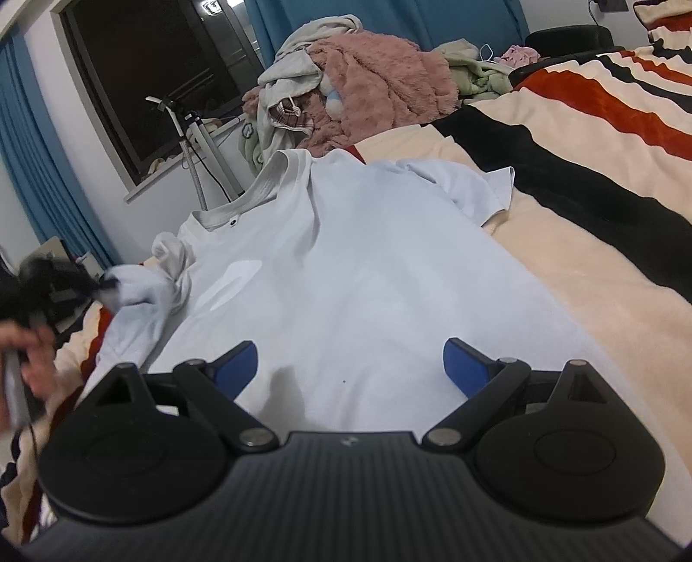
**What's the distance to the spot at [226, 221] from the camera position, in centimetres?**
46.7

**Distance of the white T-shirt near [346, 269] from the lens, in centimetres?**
25.1

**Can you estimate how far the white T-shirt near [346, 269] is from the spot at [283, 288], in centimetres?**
5.4

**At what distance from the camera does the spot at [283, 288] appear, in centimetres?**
25.9

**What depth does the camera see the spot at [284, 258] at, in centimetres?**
30.2

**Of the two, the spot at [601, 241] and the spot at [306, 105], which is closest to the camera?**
spot at [601, 241]

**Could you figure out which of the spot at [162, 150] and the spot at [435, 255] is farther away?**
spot at [162, 150]

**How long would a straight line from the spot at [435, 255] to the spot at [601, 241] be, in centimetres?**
12.6

